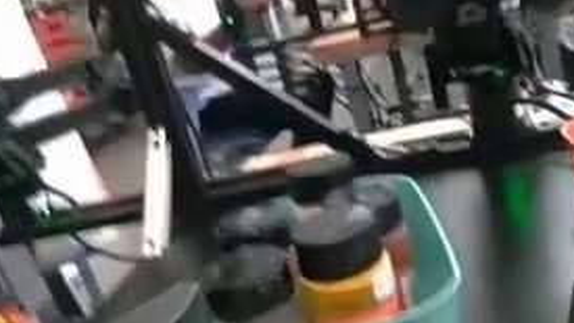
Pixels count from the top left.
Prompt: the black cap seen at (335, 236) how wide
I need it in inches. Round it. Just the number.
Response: 2

